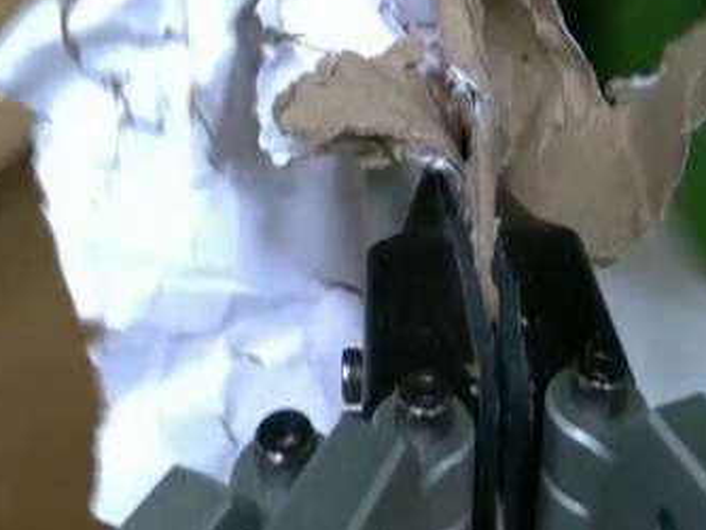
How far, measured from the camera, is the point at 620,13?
0.28 m

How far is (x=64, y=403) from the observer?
0.80 meters

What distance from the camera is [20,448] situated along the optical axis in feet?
2.52

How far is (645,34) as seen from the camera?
10.82 inches

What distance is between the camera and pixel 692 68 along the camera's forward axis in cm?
14.8

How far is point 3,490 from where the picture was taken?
76.1 centimetres
